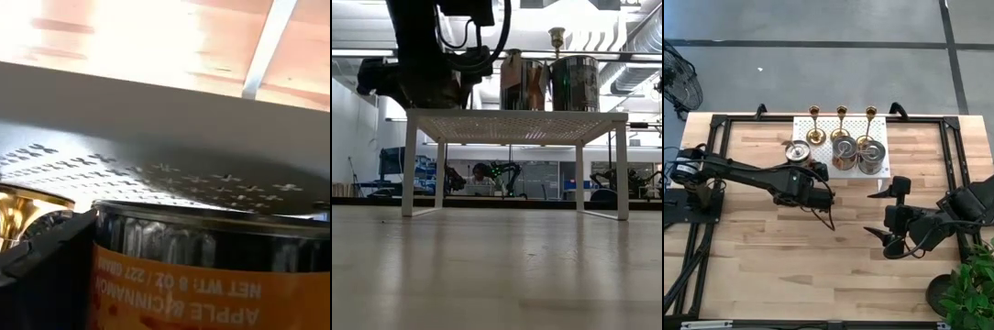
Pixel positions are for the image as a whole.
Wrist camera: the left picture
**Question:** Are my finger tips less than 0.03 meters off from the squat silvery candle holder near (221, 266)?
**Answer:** Nope

